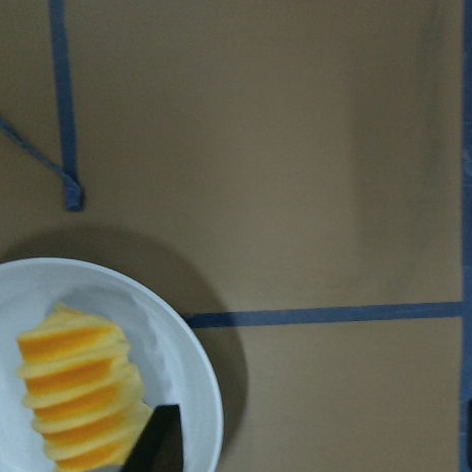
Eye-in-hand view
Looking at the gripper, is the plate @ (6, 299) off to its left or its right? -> left
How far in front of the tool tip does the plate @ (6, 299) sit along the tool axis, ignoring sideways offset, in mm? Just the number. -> 136
